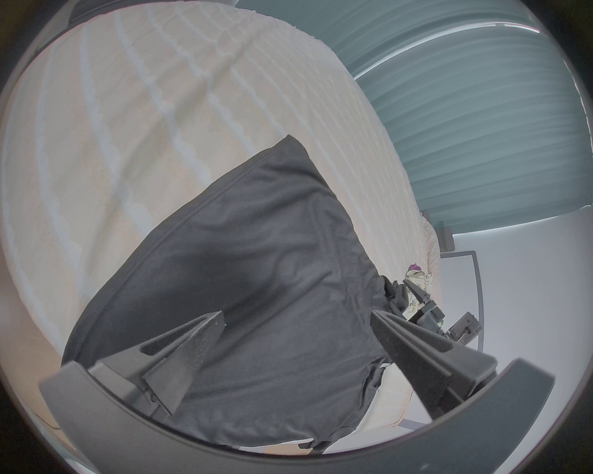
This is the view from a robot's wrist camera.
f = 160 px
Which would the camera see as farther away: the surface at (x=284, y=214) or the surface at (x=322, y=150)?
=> surface at (x=322, y=150)
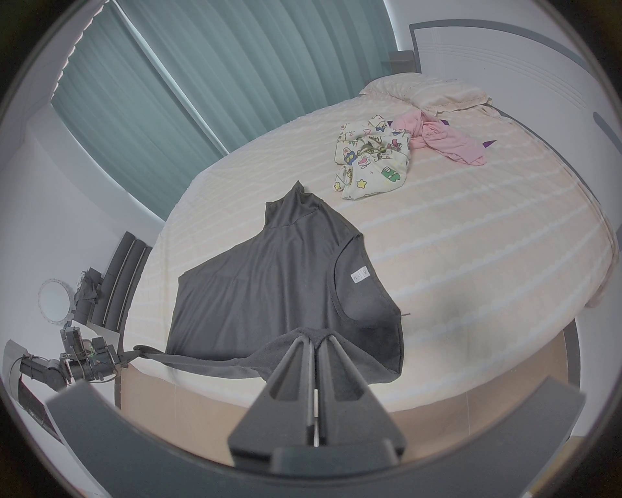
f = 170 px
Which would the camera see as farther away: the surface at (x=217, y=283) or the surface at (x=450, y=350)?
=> surface at (x=217, y=283)
